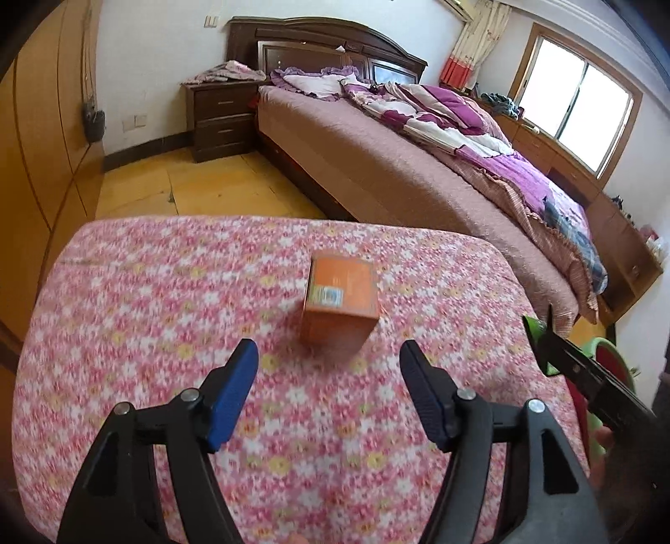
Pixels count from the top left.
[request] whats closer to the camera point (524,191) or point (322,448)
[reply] point (322,448)
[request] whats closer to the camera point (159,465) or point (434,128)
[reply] point (159,465)
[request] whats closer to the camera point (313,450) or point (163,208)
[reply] point (313,450)
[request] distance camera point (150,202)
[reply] 1050 mm
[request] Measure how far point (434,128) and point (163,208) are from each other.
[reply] 1298 mm
